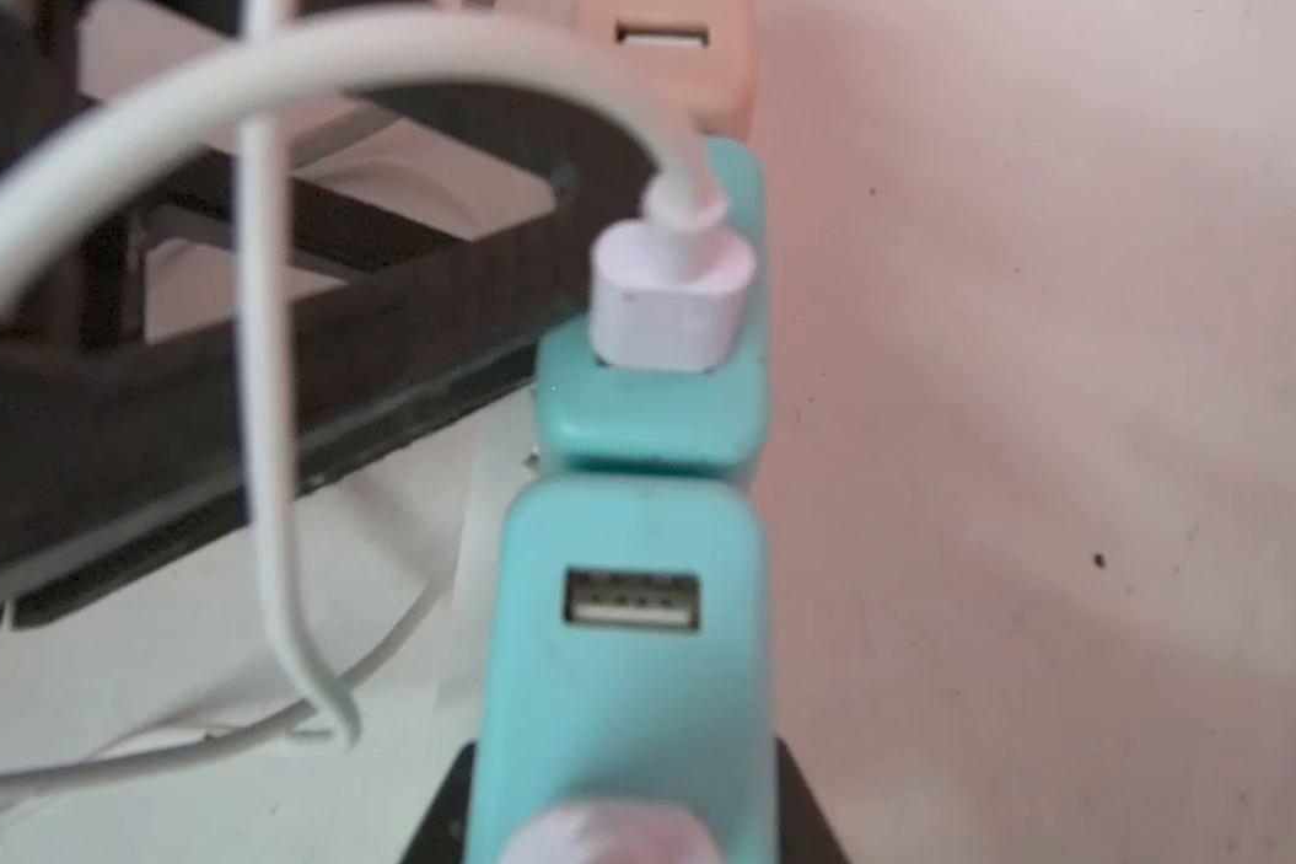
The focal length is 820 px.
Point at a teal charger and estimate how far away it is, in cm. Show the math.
Location: (632, 696)
Edges: (483, 732), (774, 758)
Size in the image = sqrt((774 - 483)^2 + (758 - 732)^2) = 292 px
Physical size ≈ 2.5 cm
Distance = focal length * physical size / size in the image = 820 * 2.5 / 292 = 7.0 cm
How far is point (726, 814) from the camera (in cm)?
6.7
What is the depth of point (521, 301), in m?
0.081
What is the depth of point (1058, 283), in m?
0.166
